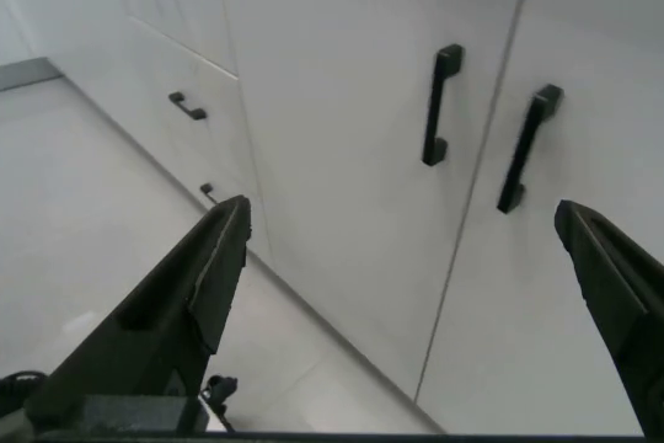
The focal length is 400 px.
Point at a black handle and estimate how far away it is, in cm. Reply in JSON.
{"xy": [547, 97], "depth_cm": 27.0}
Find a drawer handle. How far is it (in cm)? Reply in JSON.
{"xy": [207, 188], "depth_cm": 88.3}
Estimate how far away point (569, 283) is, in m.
0.343
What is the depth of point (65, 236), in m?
1.071
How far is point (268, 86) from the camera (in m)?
0.514
